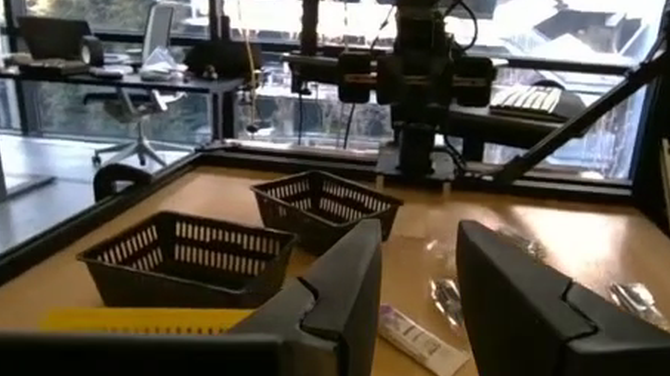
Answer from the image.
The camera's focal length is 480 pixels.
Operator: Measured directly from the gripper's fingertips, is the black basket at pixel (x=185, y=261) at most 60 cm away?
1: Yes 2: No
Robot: 1: Yes
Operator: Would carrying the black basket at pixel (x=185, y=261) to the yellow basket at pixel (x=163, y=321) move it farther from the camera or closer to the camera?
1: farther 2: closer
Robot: 2: closer
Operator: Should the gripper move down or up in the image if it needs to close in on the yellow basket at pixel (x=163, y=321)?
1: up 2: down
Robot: 2: down
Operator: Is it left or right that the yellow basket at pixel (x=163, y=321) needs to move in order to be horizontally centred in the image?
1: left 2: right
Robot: 2: right
